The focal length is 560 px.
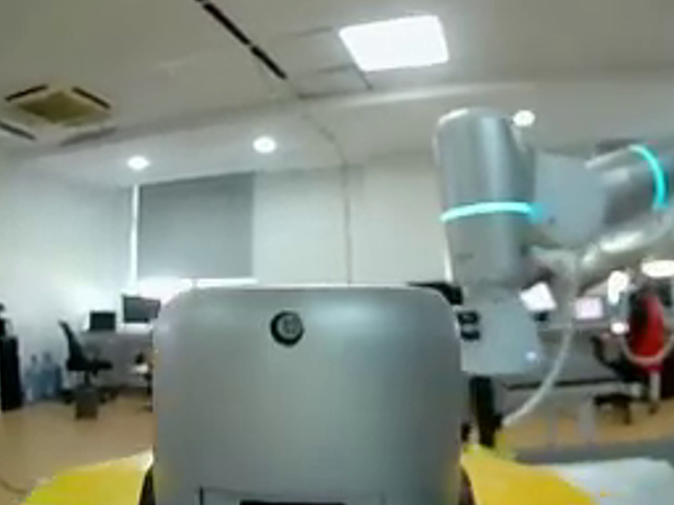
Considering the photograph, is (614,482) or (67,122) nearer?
(614,482)

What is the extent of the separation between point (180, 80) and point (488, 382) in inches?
145.67

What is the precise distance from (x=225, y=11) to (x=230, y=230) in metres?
3.10

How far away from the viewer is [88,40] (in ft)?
9.98

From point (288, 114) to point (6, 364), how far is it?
11.235 ft

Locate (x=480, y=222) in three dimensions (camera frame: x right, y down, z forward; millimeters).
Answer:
(148, -30, 561)

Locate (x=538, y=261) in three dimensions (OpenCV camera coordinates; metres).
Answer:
(0.219, 0.012, 0.580)

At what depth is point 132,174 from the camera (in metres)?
5.64

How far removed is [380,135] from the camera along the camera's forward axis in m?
4.93

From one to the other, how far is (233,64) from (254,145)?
142.2cm

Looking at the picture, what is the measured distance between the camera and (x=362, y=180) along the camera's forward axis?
552.8 centimetres

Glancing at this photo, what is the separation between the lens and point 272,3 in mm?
2886

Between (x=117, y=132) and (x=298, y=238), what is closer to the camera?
(x=117, y=132)

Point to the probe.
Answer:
(306, 437)

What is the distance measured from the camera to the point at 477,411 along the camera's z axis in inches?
24.32

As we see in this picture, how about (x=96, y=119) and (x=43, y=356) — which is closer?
(x=96, y=119)

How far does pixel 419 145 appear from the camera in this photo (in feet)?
17.20

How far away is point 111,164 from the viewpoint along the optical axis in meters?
5.26
